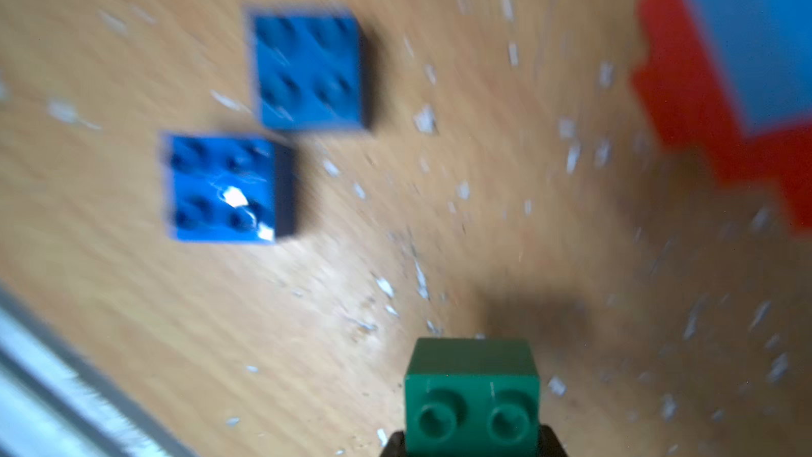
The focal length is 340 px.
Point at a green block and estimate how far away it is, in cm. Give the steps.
Location: (472, 381)
Edge pixels: (407, 449), (537, 449)
Size in the image = 537 − 407 = 130 px
True size ≈ 2.9 cm
Depth = focal length × true size / size in the image = 340 × 2.9 / 130 = 7.6 cm
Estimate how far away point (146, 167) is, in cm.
12.7
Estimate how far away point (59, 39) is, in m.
0.12
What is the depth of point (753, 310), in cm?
14.4
